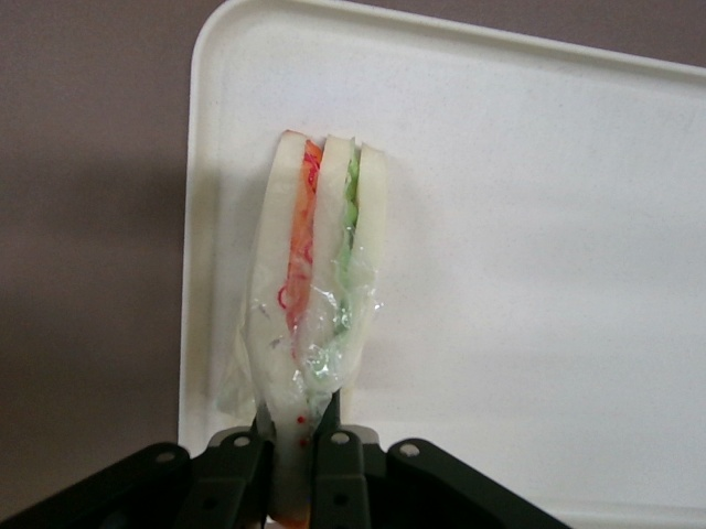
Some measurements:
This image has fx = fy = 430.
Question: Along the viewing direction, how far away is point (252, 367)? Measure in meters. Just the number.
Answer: 0.135

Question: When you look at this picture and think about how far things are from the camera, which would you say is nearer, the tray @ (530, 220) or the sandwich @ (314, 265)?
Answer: sandwich

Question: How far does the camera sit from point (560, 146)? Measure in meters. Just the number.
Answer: 0.207

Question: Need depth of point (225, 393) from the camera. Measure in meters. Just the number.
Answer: 0.175

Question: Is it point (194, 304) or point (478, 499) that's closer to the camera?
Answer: point (478, 499)

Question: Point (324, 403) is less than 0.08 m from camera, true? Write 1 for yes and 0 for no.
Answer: 0

